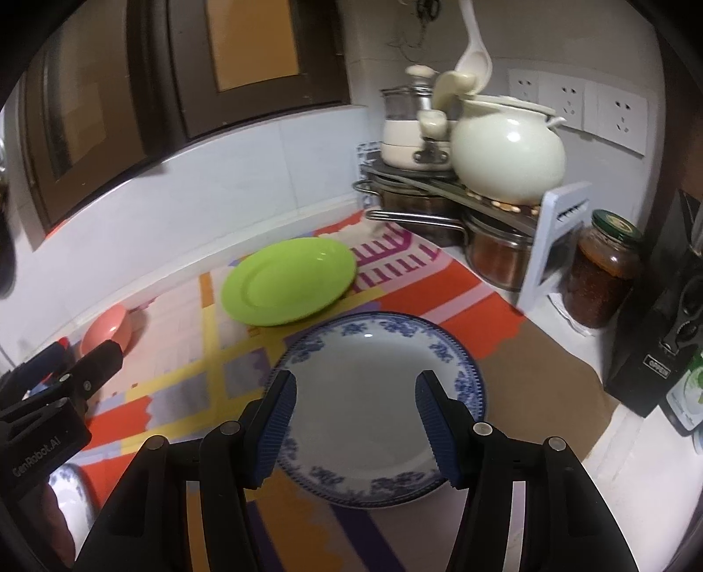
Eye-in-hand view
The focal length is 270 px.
By my estimate, the green plate at (288, 282) is 16.2in from the camera.
By my estimate, the metal rack at (440, 185) is 13.3in from the camera.
By my estimate, the blue-and-white patterned plate at (374, 352) is 11.5in from the camera.
By my estimate, the surface at (341, 379) is 10.7in from the camera.
By my estimate, the cream kettle at (508, 159) is 8.6in from the camera.
